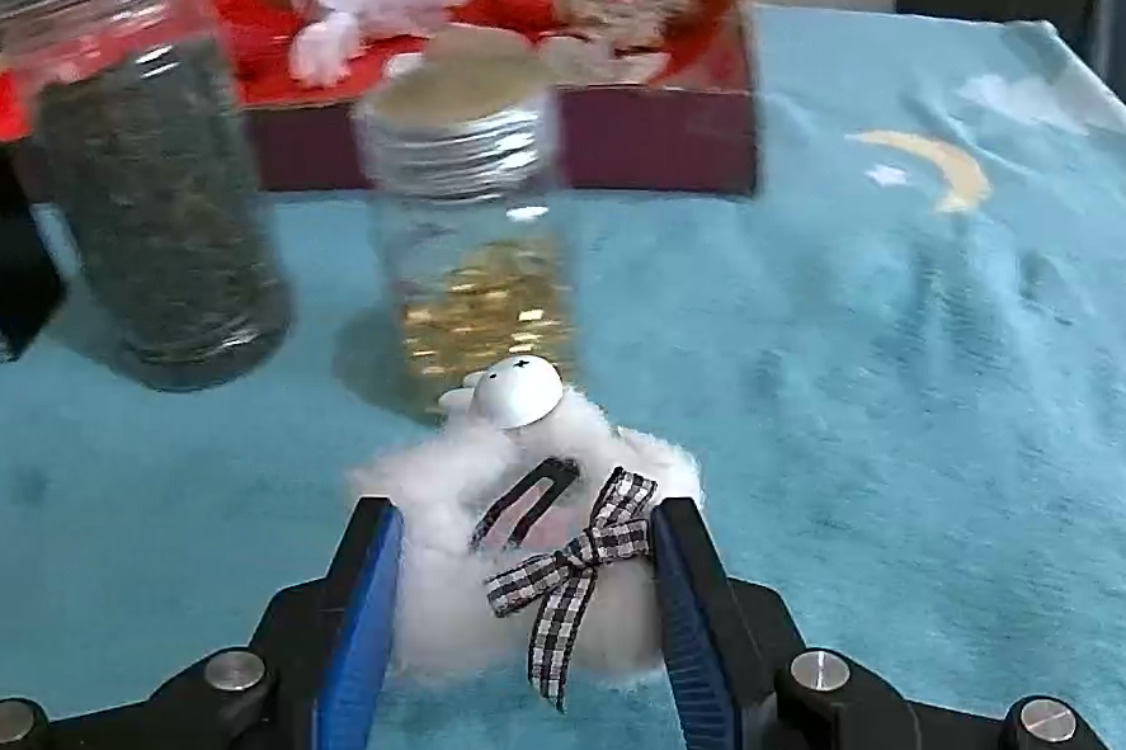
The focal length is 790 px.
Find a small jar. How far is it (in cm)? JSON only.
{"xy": [460, 144], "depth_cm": 14.4}
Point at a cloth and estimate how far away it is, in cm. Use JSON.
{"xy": [988, 396], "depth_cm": 17.5}
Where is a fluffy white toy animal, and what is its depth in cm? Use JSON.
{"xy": [516, 413], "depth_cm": 13.3}
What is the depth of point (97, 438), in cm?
19.8
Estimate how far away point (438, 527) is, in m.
0.122
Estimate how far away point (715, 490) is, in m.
0.166
